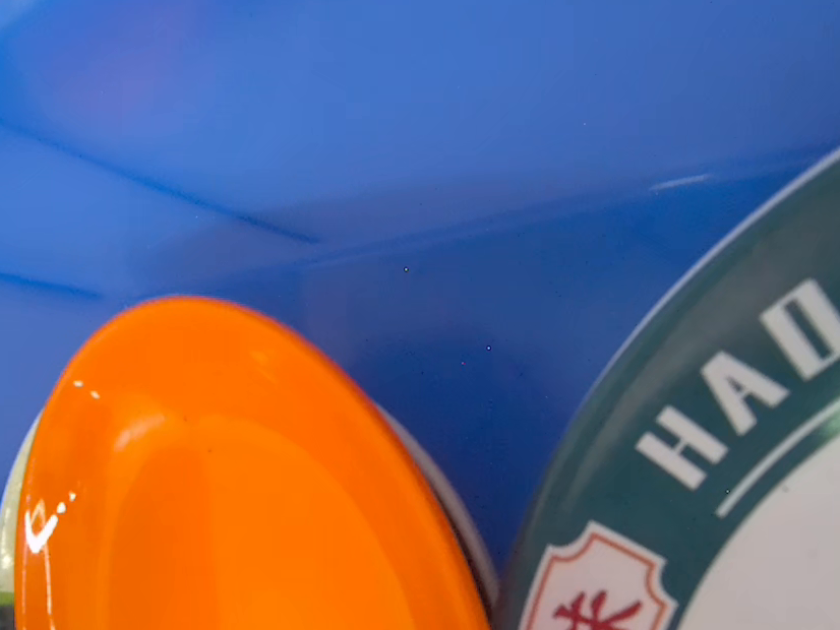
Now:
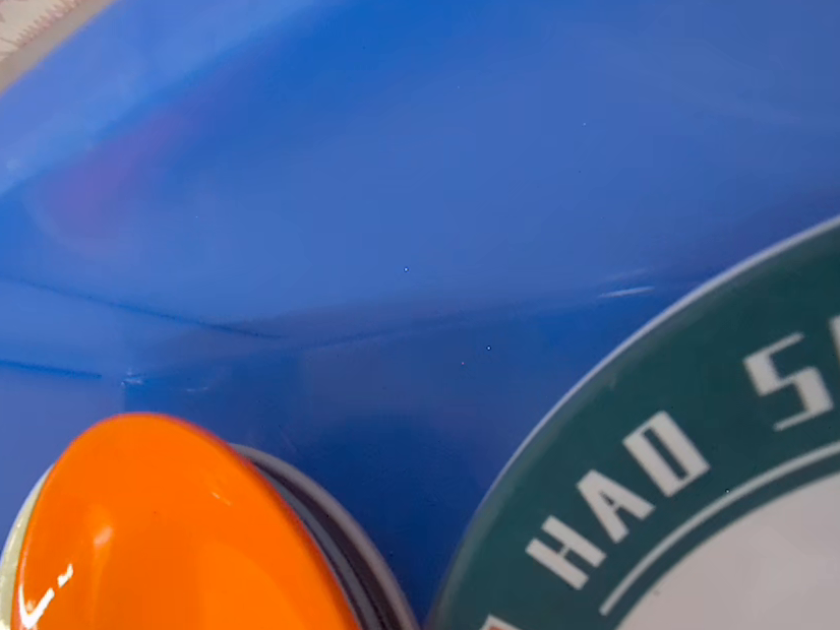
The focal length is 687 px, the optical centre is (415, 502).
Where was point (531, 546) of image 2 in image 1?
[642, 441]
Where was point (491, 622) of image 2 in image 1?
[592, 528]
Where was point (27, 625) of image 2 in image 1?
[35, 546]
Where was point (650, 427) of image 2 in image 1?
[793, 298]
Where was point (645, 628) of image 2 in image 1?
[766, 531]
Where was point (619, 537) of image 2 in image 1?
[745, 428]
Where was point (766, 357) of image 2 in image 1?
out of view
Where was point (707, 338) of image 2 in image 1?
out of view
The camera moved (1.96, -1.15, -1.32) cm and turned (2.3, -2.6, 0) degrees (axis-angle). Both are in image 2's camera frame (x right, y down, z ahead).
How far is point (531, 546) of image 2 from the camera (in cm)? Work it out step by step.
In image 1: (642, 441)
Lens distortion: small
Corrected for the turn = (642, 441) rotated by (-2.3, 2.6, 0) degrees = (676, 468)
Shift in x = 676 - 531 = 145 px
Pixels from centre = 676 - 415 = 261 px
Depth = (focal length * move right - pixels from centre * move ahead) / shift = (687 * 1.96 - 261 * (-1.32)) / 145 = (1346.52 - (-344.52)) / 145 = 1691.04 / 145 = 11.7 cm
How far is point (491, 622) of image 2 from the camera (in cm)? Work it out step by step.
In image 1: (592, 528)
Lens distortion: small
Corrected for the turn = (592, 528) rotated by (-2.3, 2.6, 0) degrees = (626, 556)
Shift in x = 626 - 491 = 135 px
Pixels from centre = 626 - 415 = 211 px
Depth = (focal length * move right - pixels from centre * move ahead) / shift = (687 * 1.96 - 211 * (-1.32)) / 135 = (1346.52 - (-278.52)) / 135 = 1625.04 / 135 = 12.0 cm
